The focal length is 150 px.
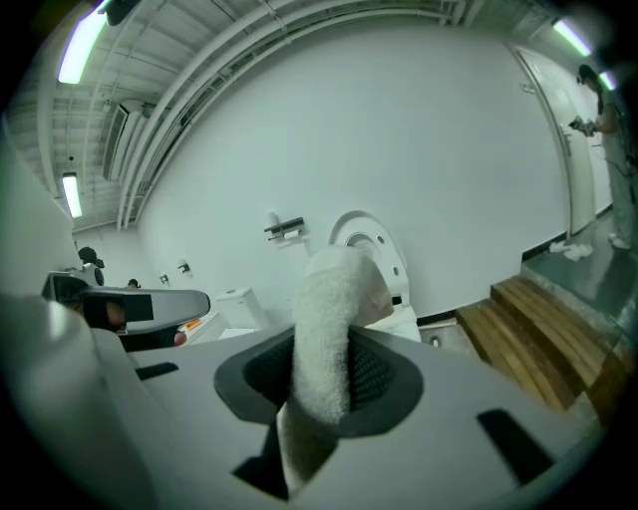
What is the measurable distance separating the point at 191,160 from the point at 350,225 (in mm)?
1808

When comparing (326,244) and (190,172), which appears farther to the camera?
(190,172)

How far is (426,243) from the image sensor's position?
87.5 centimetres

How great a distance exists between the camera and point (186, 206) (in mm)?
1360

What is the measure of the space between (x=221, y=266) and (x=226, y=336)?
0.728 metres

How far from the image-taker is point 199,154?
1.143m

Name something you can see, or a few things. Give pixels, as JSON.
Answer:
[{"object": "cloth", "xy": [324, 320]}]

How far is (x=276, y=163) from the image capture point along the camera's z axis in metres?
0.989

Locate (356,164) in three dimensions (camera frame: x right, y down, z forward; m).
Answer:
(0.233, -0.558, 0.863)

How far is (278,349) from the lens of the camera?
7.2cm

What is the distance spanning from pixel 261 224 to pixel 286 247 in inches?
10.99

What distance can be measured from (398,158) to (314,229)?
723 mm

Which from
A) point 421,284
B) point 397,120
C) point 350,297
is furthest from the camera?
point 421,284

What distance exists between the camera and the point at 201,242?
55.88 inches

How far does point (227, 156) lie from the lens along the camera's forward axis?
3.520 ft

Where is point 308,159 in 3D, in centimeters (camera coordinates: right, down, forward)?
(-7.6, -63.2, 92.9)

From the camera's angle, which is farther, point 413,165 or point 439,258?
point 439,258

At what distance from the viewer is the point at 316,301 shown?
92mm
